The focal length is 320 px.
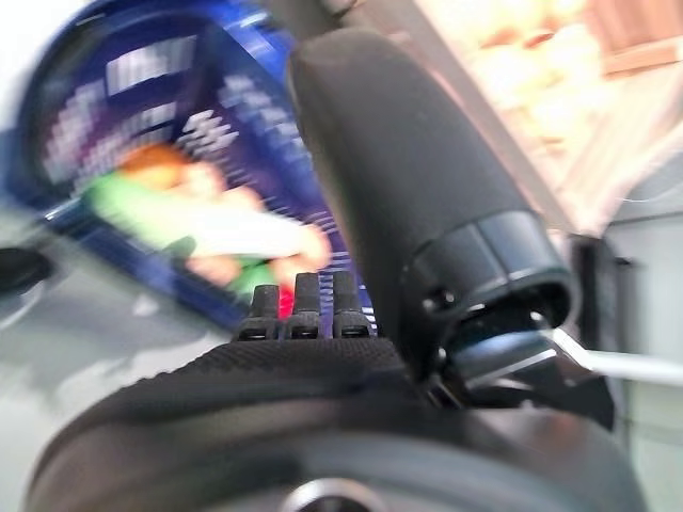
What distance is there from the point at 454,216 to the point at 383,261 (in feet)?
0.050

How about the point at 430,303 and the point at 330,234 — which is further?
the point at 330,234

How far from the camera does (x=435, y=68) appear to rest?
15.37 inches

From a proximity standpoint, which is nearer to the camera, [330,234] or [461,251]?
[461,251]

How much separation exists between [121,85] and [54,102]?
9.2 cm

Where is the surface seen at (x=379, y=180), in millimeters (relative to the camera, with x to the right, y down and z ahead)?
(8, -14, 64)

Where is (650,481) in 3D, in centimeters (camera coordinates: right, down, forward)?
(141.0, 104.7, 140.9)

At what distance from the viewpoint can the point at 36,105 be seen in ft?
0.746

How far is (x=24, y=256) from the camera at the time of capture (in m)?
0.441

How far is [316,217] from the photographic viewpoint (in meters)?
0.593

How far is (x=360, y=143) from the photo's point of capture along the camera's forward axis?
0.068m

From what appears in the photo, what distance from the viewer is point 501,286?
0.174 ft

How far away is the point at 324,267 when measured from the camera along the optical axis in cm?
58.4

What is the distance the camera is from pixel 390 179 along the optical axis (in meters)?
0.063

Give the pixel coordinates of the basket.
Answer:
[161, 63]

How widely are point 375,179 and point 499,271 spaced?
0.029 meters
